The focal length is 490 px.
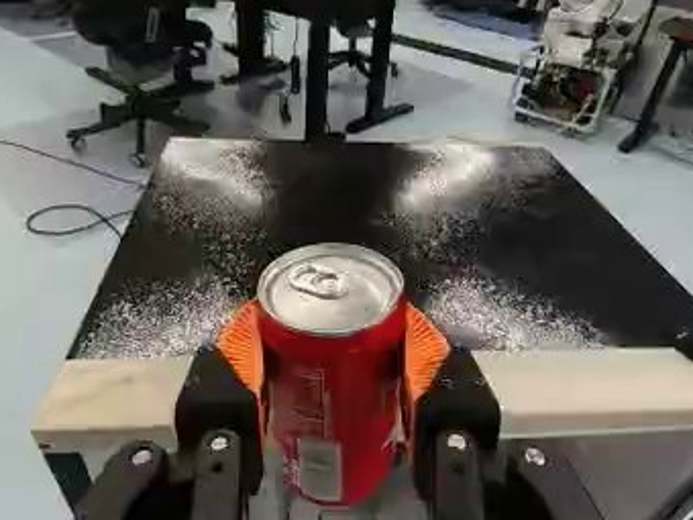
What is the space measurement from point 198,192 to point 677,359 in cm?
42.6

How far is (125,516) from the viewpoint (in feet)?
0.356

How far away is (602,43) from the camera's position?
9.060 feet

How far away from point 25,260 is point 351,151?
1439 mm

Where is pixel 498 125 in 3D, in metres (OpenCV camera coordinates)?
(0.904, -0.799, 2.906)

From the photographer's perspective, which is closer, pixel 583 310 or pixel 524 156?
pixel 583 310

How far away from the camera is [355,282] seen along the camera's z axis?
179mm

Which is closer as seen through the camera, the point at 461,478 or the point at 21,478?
the point at 461,478

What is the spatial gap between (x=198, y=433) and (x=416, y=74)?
3.804 metres

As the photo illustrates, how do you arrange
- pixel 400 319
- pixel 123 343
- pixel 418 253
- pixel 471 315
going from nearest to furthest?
1. pixel 400 319
2. pixel 123 343
3. pixel 471 315
4. pixel 418 253

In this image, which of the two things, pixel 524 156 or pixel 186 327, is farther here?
pixel 524 156

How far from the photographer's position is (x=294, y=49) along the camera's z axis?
11.897 ft

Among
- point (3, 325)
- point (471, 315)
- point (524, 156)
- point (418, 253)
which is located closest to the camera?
point (471, 315)

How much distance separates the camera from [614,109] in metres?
3.077

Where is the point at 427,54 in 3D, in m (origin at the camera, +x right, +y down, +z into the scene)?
(0.684, -1.747, 4.118)

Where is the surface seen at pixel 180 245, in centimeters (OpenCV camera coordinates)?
(-14.2, -1.2, 41.2)

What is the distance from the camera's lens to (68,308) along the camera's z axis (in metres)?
1.395

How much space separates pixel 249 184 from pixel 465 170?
24.6 cm

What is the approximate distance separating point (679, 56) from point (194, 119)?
2.613 metres

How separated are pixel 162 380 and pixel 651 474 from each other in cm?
37.3

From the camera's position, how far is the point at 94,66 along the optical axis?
3146 millimetres

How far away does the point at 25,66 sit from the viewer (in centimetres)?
302.2

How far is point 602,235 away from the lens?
47.1cm
